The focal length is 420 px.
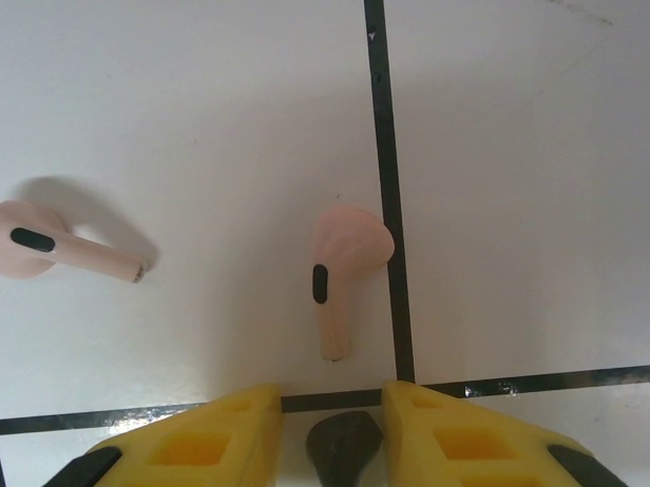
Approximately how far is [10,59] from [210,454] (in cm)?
9.0

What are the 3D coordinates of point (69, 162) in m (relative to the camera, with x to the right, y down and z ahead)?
(-0.055, -0.017, 0.089)

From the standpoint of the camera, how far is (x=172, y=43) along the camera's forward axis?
3.38 inches

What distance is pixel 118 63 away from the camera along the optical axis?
0.087 m

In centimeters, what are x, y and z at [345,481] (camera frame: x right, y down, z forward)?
(0.4, 4.9, 8.4)

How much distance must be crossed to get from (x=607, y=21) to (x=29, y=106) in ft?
0.394

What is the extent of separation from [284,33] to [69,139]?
2.01 inches

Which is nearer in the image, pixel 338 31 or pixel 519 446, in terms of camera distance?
pixel 519 446

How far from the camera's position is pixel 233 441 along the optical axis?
65 mm

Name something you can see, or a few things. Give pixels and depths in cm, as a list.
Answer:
- table [512,152]: 8.6 cm

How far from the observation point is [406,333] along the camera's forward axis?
0.299 ft

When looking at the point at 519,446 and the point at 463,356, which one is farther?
the point at 463,356

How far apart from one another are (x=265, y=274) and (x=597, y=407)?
0.080m

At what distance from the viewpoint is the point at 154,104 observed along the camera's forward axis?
87mm

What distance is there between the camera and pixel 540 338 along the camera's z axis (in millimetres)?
91

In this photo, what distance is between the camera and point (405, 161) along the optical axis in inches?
3.43

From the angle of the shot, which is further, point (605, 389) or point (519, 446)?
point (605, 389)

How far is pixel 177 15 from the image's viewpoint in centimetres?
8.5
